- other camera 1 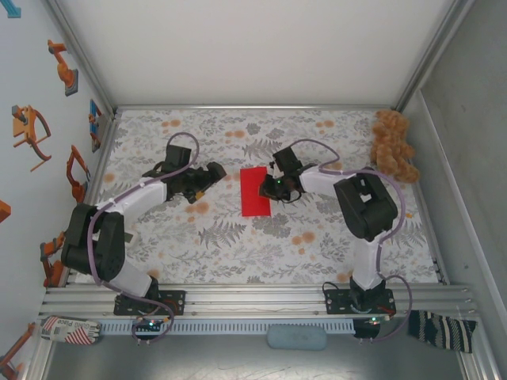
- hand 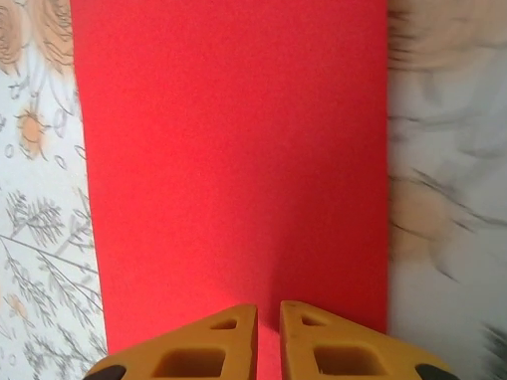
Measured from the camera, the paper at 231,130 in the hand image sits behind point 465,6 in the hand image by 3 centimetres.
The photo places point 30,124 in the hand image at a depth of 15 centimetres.
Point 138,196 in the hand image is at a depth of 12 centimetres.
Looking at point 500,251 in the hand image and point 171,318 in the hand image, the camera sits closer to point 500,251 in the hand image.
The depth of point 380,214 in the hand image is 8 centimetres.
